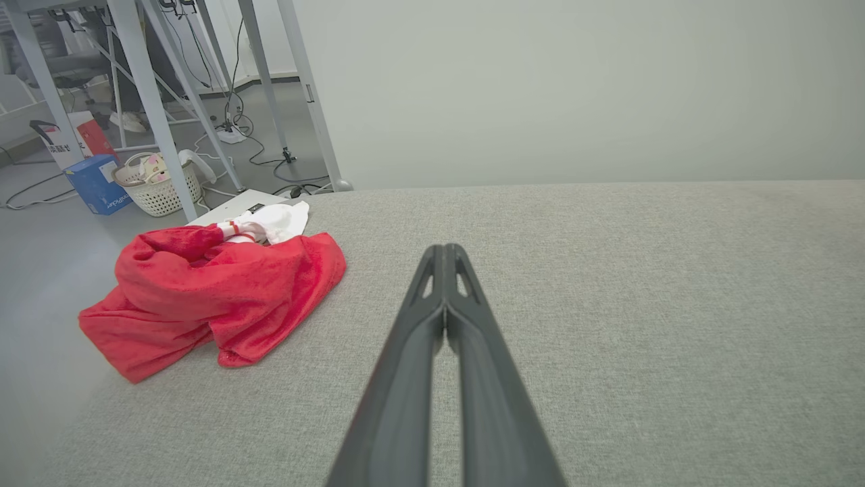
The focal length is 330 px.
### Quick one: is the garment at (209, 291) under 50 millimeters wide?
no

### Which has the larger depth value, the garment at (209, 291) or the basket at (159, 189)?
the basket

